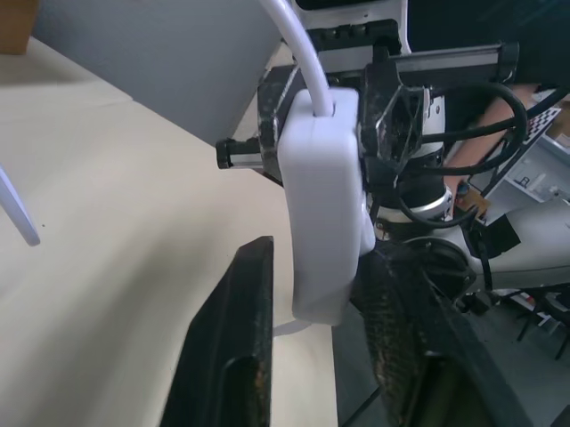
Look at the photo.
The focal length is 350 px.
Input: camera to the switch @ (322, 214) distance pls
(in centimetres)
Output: 7.3 cm.
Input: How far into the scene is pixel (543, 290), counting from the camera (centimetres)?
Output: 29.7 cm.
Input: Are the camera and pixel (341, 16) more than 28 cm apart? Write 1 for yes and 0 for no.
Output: 0
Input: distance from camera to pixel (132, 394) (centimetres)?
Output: 20.4 cm.
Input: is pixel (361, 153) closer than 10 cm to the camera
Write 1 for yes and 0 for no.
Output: 1
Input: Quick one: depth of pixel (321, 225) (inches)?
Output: 3.0 in.
